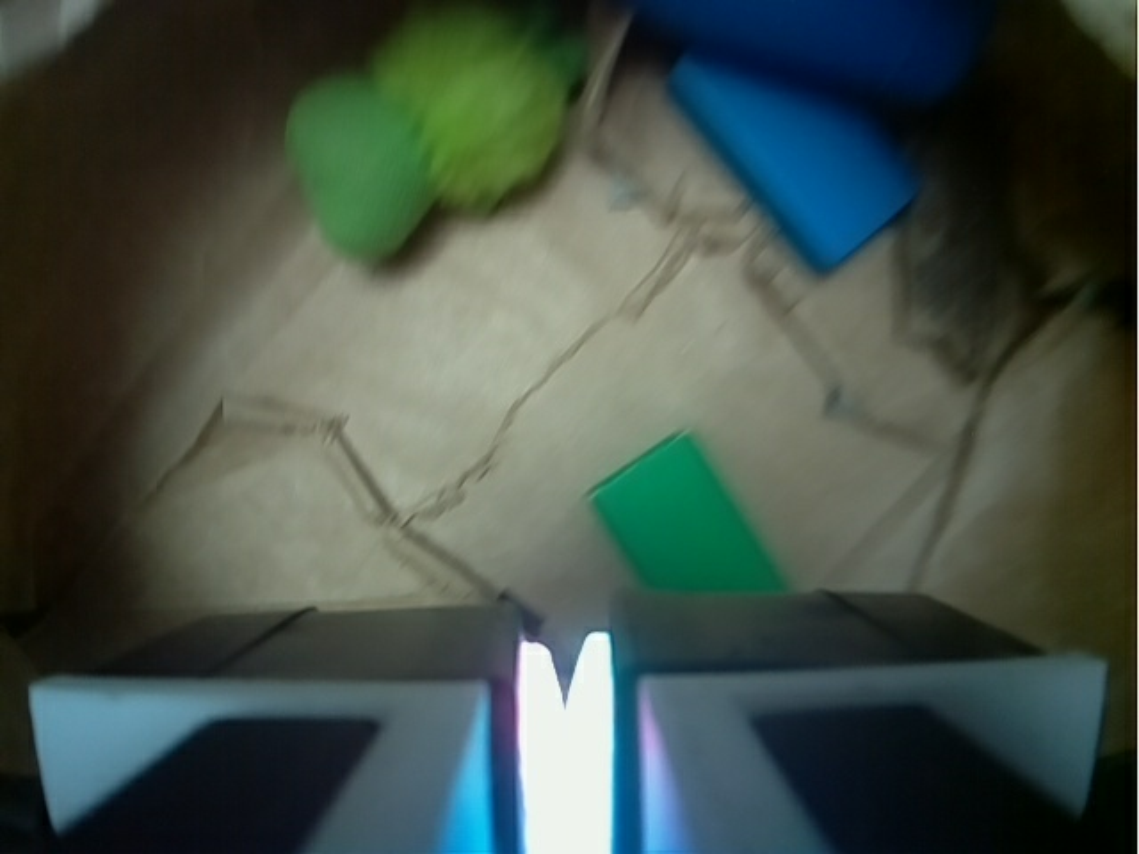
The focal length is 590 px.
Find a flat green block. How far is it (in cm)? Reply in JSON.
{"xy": [686, 520], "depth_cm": 14.6}
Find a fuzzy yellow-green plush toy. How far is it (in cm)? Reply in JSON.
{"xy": [467, 86], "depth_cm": 12.5}
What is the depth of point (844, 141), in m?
0.139
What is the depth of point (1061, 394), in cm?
14.6
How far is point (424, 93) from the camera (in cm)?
12.6
